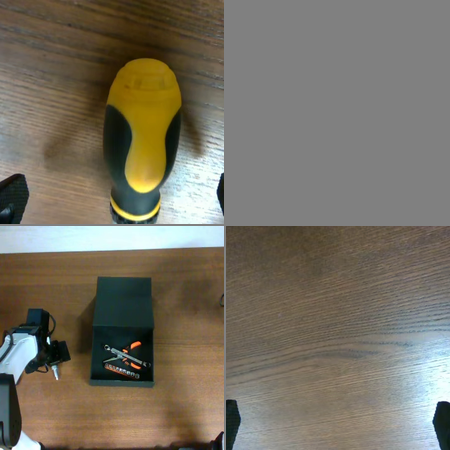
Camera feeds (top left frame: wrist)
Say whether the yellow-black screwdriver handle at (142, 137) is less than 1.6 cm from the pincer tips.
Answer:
No
